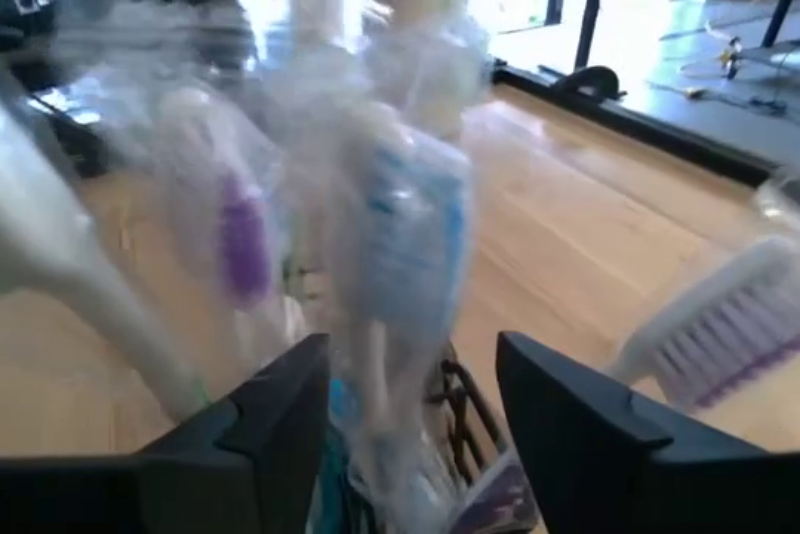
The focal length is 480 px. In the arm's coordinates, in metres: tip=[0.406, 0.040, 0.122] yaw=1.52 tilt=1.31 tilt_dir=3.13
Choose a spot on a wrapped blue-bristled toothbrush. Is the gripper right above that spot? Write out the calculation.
Wrapped blue-bristled toothbrush: at (403, 252)
Where the gripper would land: (435, 490)
Offset right in the picture: about -0.003 m
Offset up in the picture: about 0.031 m
Picture right, in the arm's axes = (cos(yaw), sin(yaw)) = (cos(1.52), sin(1.52)) = (0.051, 0.999)
Picture up, in the arm's axes = (-sin(yaw), cos(yaw)) = (-0.999, 0.051)
Move = offset right * picture right + offset up * picture up = -0.003 * (0.051, 0.999) + 0.031 * (-0.999, 0.051) = (-0.031, -0.001) m
Goal = tip + move = (0.406, 0.040) + (-0.031, -0.001) = (0.375, 0.039) m
Distance to move = sqrt((-0.031)^2 + (-0.001)^2) = 0.031 m
Lined up (within 0.02 m)? 0.031 >= 0.02, so no
